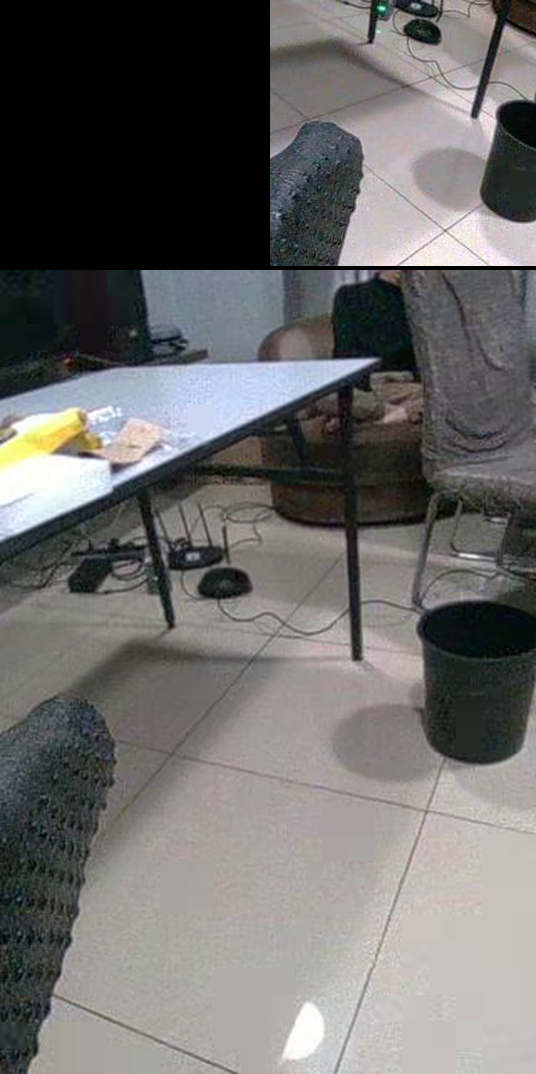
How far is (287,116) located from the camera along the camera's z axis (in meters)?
1.50

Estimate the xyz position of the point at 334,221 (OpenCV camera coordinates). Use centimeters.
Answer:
(-1.2, 1.5, 9.0)

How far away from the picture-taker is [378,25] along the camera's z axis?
6.908 ft

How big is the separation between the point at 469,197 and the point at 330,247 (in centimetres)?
125.0

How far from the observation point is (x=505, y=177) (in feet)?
3.96

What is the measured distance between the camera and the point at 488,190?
1282 mm

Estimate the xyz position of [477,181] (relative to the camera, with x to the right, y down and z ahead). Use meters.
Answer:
(0.208, 0.135, 1.375)

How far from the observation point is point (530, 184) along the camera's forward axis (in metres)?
1.18

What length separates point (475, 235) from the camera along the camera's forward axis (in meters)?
1.21

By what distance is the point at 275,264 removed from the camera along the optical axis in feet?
0.23

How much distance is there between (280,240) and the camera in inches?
2.75

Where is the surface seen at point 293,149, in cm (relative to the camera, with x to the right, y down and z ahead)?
(-1.8, 0.3, 8.7)

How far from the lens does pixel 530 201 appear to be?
4.006ft
